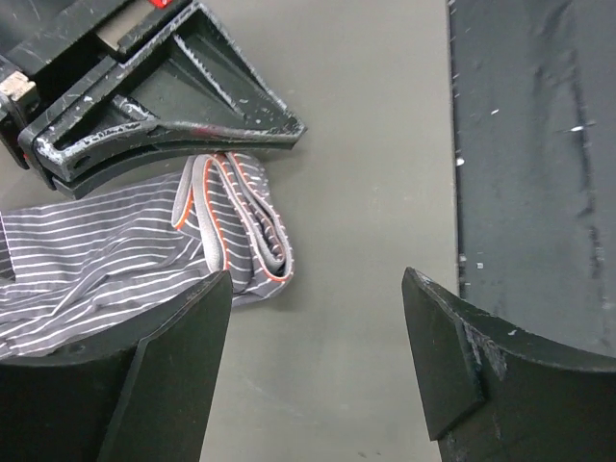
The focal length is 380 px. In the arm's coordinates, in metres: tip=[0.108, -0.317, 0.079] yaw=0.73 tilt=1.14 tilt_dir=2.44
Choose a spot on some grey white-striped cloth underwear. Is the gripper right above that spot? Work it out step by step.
Grey white-striped cloth underwear: pixel (87, 264)
Where the gripper would land: (349, 293)
Offset right in the picture ≈ -0.176 m
Offset up in the picture ≈ 0.022 m
Picture right, in the arm's axes = (cos(yaw), sin(yaw)) = (cos(0.73), sin(0.73)) = (0.745, 0.667)
Picture up, in the arm's axes = (-sin(yaw), cos(yaw)) = (-0.667, 0.745)
Move = offset right × picture right + offset up × picture up = -0.176 × (0.745, 0.667) + 0.022 × (-0.667, 0.745) = (-0.146, -0.101) m
Goal = tip + move = (0.108, -0.317) + (-0.146, -0.101) = (-0.038, -0.418) m
Length of the move = √((-0.146)² + (-0.101)²) = 0.178 m
Lined up (within 0.02 m)? 0.178 ≥ 0.02, so no
